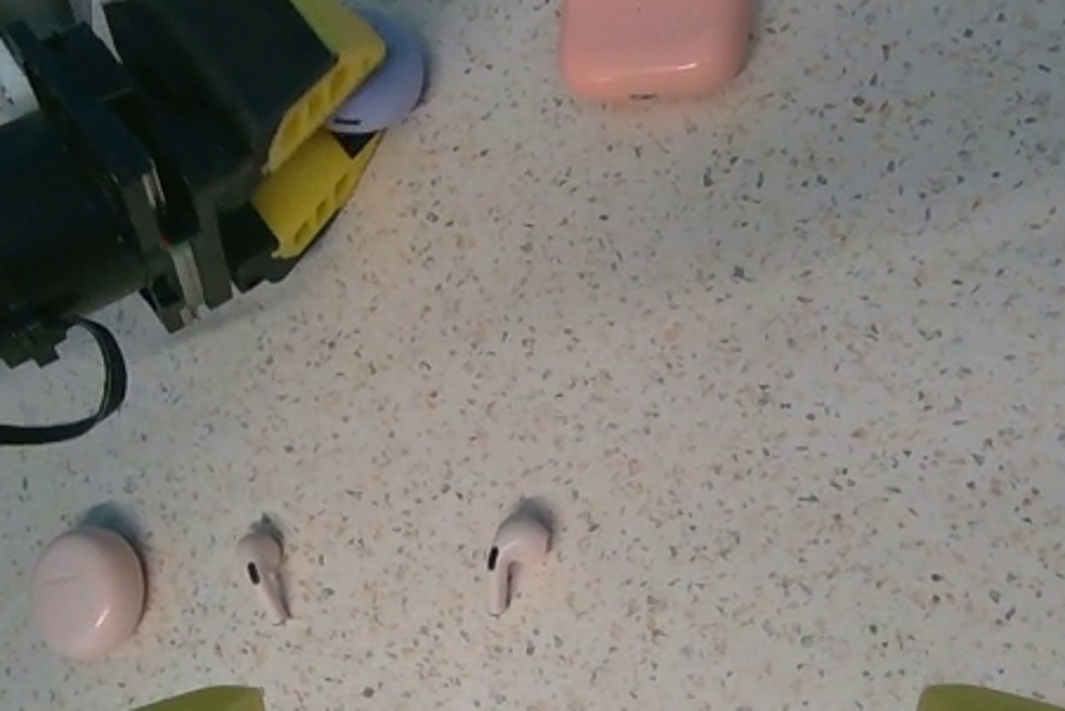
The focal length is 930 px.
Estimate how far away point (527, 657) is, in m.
0.283
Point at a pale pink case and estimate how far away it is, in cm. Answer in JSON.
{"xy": [652, 20], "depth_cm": 27.0}
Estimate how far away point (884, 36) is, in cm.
26.2
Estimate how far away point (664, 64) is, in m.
0.269
